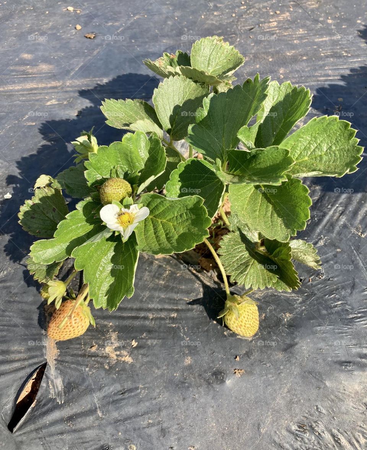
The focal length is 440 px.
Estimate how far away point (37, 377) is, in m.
0.32
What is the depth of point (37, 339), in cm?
32.6
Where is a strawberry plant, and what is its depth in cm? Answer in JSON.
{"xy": [189, 187], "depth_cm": 25.4}
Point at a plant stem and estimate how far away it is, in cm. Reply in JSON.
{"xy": [219, 265], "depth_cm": 30.1}
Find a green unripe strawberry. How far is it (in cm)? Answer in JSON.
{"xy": [241, 315], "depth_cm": 30.7}
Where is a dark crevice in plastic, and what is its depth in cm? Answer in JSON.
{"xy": [26, 396], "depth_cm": 31.2}
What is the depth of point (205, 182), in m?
0.26
